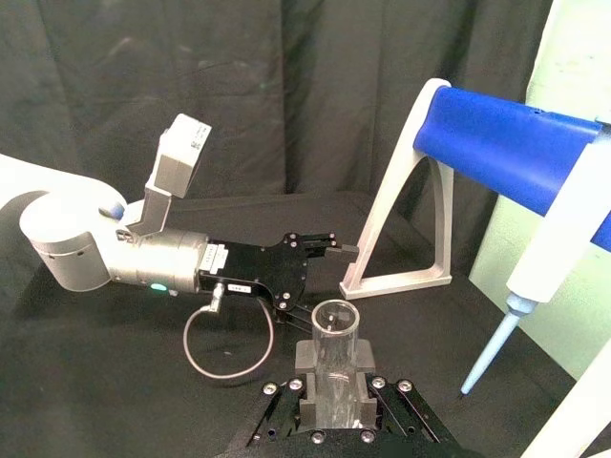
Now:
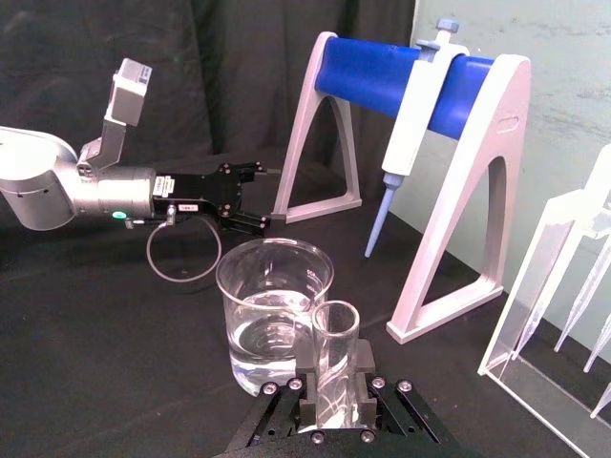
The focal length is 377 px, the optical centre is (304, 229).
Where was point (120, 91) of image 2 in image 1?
[165, 159]
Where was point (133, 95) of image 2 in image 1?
[179, 164]
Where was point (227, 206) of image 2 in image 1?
[286, 295]
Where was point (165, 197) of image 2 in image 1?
[213, 273]
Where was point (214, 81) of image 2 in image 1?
[296, 117]
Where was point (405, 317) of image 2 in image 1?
out of view
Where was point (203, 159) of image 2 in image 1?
[274, 199]
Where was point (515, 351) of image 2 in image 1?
out of view
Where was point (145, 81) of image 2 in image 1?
[198, 145]
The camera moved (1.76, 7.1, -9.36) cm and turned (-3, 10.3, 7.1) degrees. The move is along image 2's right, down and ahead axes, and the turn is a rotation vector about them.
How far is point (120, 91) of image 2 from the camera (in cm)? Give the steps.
Same point in image 1: (165, 159)
Lens distortion: small
Corrected for the turn = (165, 159) rotated by (3, -10.3, -7.1) degrees = (70, 155)
Shift in y = 155 - 91 = 64 px
Pixels from centre = 155 - 229 = -74 px
Depth = (focal length * move down - pixels from centre * move ahead) / shift = (377 * 7.1 - (-74) * (-9.36)) / 64 = (2676.7 - 692.64) / 64 = 1984.06 / 64 = 31.0 cm
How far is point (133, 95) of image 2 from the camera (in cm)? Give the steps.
Same point in image 1: (179, 164)
Lens distortion: small
Corrected for the turn = (179, 164) rotated by (3, -10.3, -7.1) degrees = (87, 159)
Shift in y = 159 - 95 = 64 px
Pixels from centre = 159 - 229 = -70 px
Depth = (focal length * move down - pixels from centre * move ahead) / shift = (377 * 7.1 - (-70) * (-9.36)) / 64 = (2676.7 - 655.2) / 64 = 2021.5 / 64 = 31.6 cm
